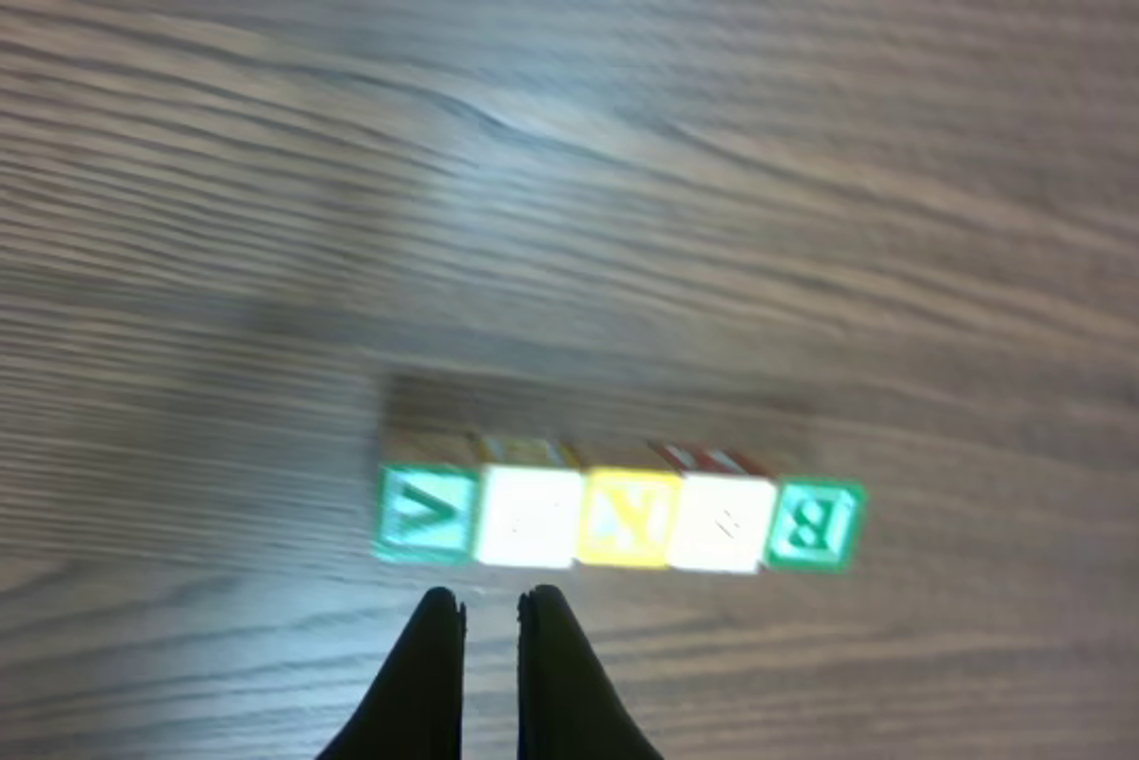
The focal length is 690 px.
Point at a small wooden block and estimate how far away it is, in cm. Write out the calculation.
Pixel: (532, 495)
Opposite edges: (481, 512), (579, 522)
Size in the image = √((579 − 481)² + (522 − 512)²) = 99 px
Real size ≈ 3.0 cm
Distance = focal length × real size / size in the image = 690 × 3.0 / 99 = 20.9 cm
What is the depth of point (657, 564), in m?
0.209
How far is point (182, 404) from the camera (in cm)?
20.9
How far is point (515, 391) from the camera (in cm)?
22.2
